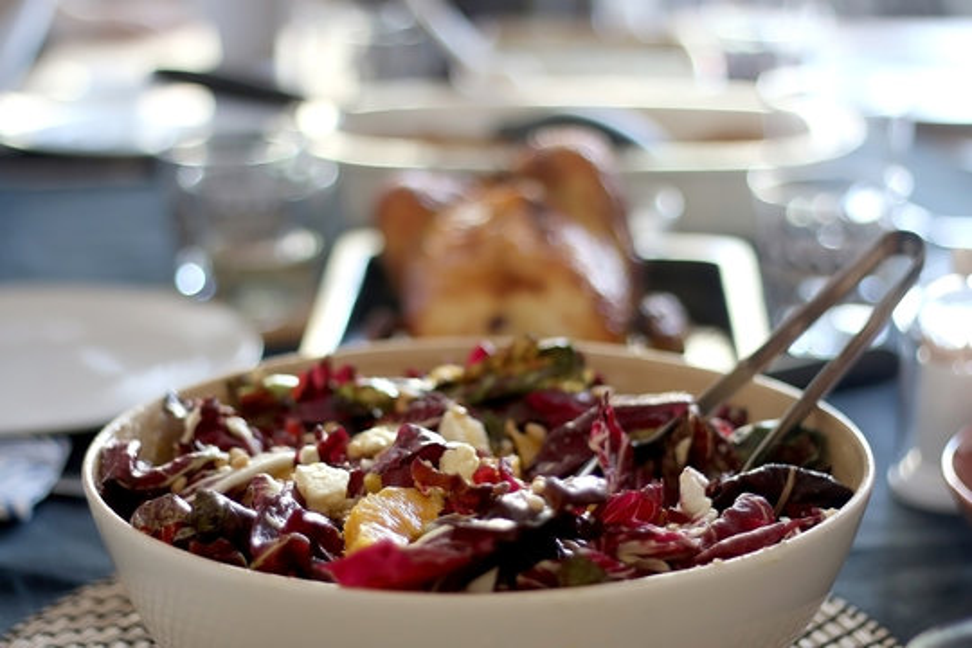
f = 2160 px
<question>Depth estimate for the black tray at 675,272, please.</question>
<answer>approx. 48.0 inches</answer>
<question>As seen in the photo, which lies farther from the camera: the orange segment at 389,517 or the metal serving tongs at 800,328?</question>
<answer>the metal serving tongs</answer>
